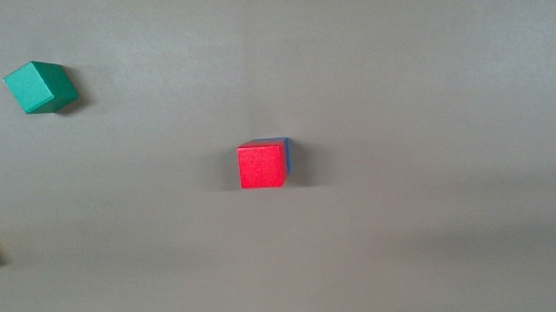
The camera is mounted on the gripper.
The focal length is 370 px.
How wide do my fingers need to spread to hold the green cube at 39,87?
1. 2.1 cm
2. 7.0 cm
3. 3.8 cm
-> 2.
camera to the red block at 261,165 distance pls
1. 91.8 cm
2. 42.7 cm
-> 2.
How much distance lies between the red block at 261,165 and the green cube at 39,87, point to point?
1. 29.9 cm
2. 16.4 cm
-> 1.
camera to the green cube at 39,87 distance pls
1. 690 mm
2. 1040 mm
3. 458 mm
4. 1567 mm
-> 3.
